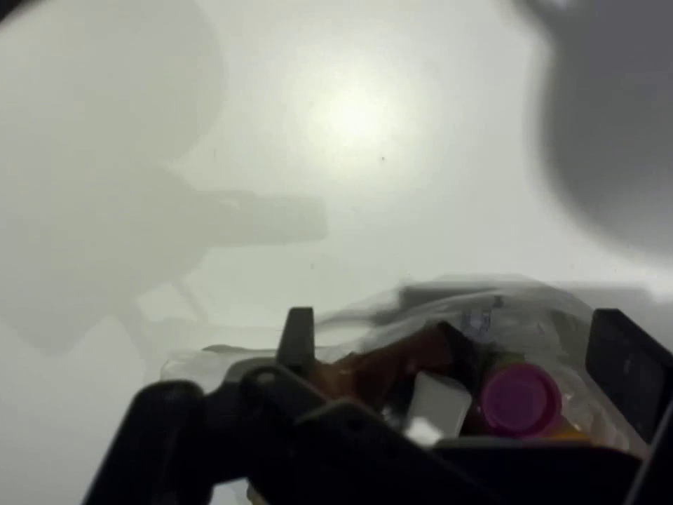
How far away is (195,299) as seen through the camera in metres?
0.41

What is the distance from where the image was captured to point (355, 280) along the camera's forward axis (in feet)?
1.28

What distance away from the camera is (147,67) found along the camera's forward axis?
0.39 metres

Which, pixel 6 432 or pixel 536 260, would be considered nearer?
pixel 536 260

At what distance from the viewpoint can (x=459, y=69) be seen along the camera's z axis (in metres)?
0.36

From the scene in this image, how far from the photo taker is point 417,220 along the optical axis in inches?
14.90

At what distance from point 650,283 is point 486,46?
8.04 inches

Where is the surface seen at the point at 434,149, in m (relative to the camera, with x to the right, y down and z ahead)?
(0.071, -0.075, 0.371)

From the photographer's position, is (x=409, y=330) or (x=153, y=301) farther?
(x=153, y=301)

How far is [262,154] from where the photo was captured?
15.30 inches

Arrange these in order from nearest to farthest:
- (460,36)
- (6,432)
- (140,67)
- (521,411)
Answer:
(521,411) < (460,36) < (140,67) < (6,432)

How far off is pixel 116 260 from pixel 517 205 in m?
0.31

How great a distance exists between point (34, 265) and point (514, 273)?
1.242 feet

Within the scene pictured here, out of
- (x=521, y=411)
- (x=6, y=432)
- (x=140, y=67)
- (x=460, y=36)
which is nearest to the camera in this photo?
(x=521, y=411)

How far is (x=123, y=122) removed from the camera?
40.0 centimetres

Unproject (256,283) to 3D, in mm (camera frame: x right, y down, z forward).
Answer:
(-61, 24, 401)

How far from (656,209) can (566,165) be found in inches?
2.75

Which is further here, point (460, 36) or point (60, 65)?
point (60, 65)

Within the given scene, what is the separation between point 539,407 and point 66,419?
376mm

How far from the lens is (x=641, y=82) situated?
346mm

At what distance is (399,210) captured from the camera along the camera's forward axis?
1.245 feet

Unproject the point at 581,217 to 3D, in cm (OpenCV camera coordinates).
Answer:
(17.5, -2.5, 36.1)

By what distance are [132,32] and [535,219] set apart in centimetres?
32.8
